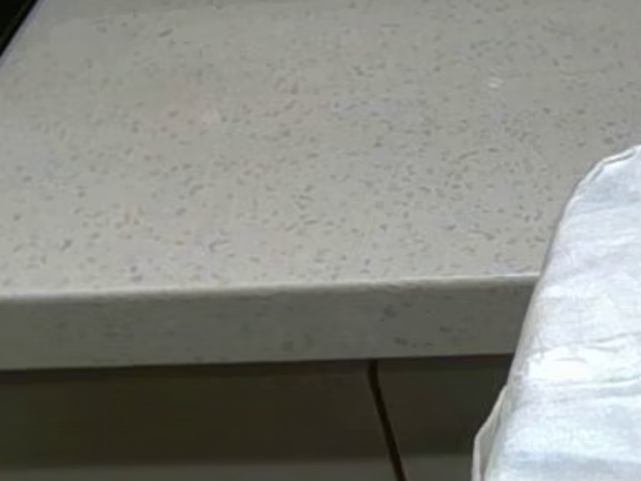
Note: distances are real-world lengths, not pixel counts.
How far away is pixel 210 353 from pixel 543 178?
132 millimetres

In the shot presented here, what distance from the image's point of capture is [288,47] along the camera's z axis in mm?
471

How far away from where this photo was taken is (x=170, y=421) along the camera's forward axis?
0.429 m

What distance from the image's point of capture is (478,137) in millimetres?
404

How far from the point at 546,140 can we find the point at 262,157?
10.7 cm

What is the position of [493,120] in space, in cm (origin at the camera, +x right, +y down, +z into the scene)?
(6.7, -4.6, 41.1)

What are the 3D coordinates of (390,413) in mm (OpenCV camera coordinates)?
(27, 65, 406)

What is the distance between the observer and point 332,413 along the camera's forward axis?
41.2 cm

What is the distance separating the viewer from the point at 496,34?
0.453 m

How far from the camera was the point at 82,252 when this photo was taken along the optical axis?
15.69 inches

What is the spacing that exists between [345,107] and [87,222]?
0.104 meters

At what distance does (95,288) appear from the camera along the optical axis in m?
0.384

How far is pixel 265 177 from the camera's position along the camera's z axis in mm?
409

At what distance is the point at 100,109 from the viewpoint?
1.510 ft

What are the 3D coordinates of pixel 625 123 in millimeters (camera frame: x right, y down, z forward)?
(115, -44, 395)
